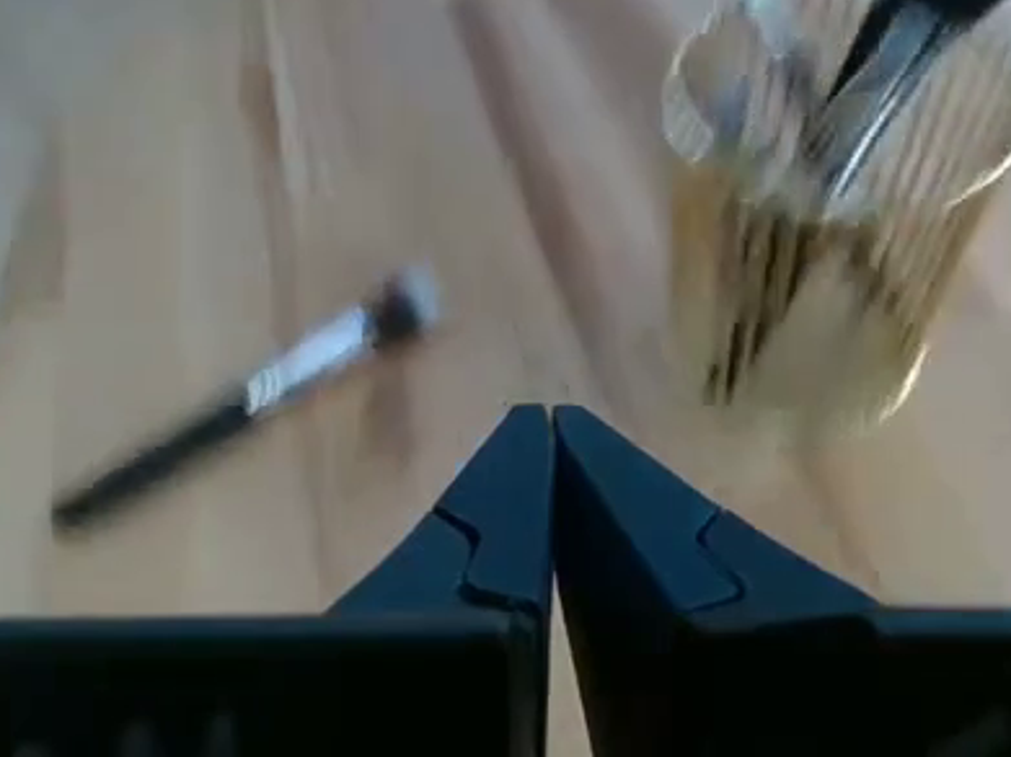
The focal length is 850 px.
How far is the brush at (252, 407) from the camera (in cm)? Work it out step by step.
Actual size ≈ 14.5 cm
Edge pixels: (70, 529), (436, 286)
Size in pixels = √((436 - 70)² + (529 - 286)²) = 439 px
Distance = focal length × actual size / size in pixels = 850 × 14.5 / 439 = 28.1 cm
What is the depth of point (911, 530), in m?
0.23
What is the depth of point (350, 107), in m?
0.38
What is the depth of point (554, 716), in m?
0.21
